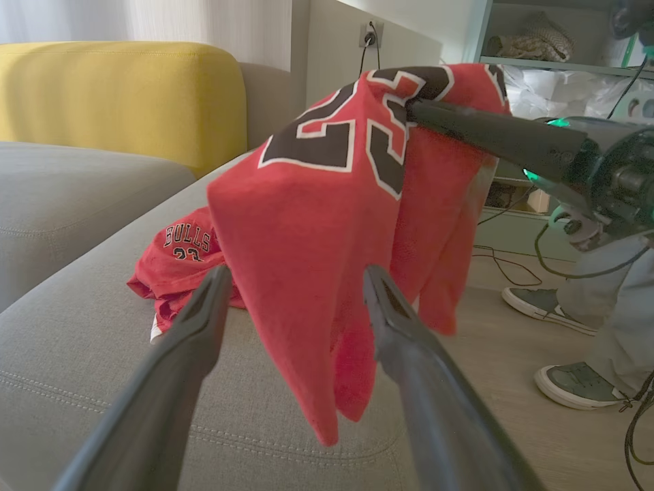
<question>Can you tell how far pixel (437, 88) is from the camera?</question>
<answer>0.158m.</answer>
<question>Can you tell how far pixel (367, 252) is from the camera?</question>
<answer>0.147m.</answer>
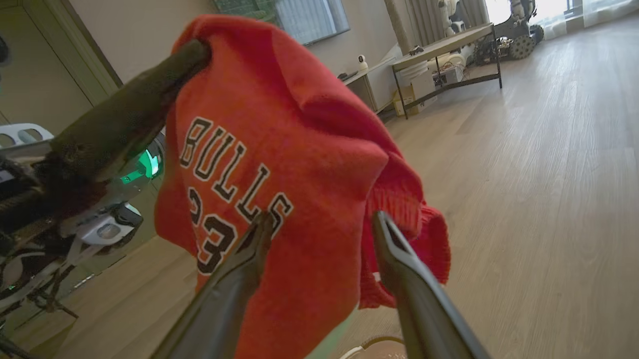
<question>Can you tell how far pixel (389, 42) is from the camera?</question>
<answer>2.742m.</answer>
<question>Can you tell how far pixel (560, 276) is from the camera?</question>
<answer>0.571m.</answer>
